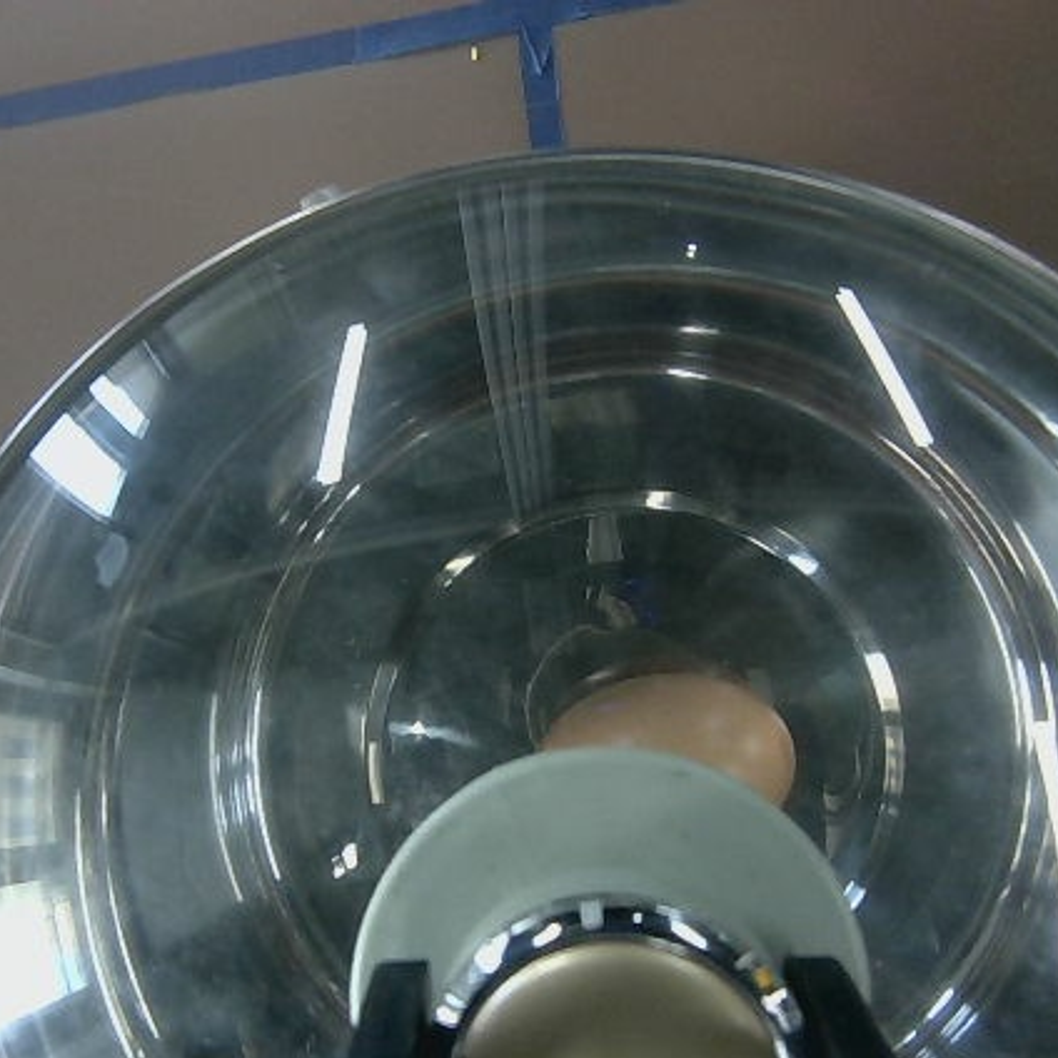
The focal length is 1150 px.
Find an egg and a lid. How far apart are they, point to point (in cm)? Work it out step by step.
Egg: at (714, 722), depth ≈ 27.0 cm
Lid: at (492, 417), depth ≈ 25.1 cm
Offset across the image ≈ 8.6 cm
Depth offset = 27.0 − 25.1 = 1.9 cm
Straight-line distance = √(offset across the image² + depth offset²) = √(8.6² + 1.9²) = 8.8 cm
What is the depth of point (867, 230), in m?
0.185
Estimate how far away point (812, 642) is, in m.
0.277
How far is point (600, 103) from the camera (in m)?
0.319
